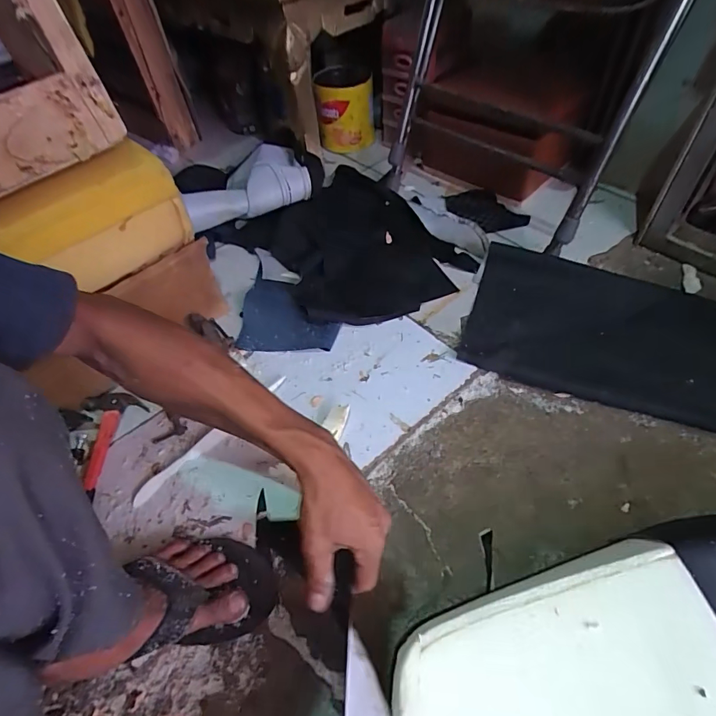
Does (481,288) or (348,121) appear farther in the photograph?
(348,121)

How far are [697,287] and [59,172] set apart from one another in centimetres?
101.0

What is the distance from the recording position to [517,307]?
0.752m

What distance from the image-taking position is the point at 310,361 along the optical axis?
2.320 feet

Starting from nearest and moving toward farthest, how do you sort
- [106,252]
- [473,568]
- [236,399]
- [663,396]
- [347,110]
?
[236,399] < [473,568] < [106,252] < [663,396] < [347,110]

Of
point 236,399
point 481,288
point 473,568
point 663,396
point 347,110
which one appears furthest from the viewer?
point 347,110

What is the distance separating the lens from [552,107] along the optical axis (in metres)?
1.106

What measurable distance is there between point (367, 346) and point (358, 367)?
4.5 centimetres

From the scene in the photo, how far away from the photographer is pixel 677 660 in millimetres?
367

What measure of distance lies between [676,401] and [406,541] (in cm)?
45.0

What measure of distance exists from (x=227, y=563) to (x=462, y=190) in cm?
87.3

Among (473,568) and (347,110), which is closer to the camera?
(473,568)

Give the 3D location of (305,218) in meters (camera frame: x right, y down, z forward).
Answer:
(-0.109, -0.291, 0.900)

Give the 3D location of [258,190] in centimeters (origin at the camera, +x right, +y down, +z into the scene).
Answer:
(-19.8, -33.4, 85.9)

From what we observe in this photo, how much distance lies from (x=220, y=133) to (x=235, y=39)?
31.1 cm

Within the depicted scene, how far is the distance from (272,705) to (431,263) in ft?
2.344

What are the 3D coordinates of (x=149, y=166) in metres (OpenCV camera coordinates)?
(-0.275, -0.252, 0.567)

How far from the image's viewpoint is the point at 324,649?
486 millimetres

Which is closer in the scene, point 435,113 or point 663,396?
point 663,396

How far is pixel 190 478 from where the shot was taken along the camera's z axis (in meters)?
0.606

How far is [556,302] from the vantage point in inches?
28.74

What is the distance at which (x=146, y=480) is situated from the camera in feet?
1.983

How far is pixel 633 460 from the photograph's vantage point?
587 mm
